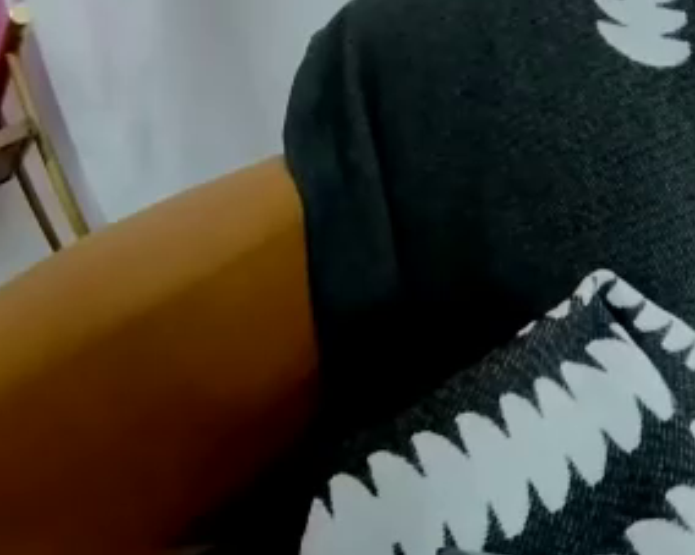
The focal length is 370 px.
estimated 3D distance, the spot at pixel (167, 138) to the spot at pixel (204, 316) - 490 millimetres
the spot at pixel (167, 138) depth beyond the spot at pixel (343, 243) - 313 millimetres
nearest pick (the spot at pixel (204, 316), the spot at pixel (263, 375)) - The spot at pixel (204, 316)
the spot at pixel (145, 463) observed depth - 135 millimetres
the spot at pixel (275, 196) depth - 206 millimetres
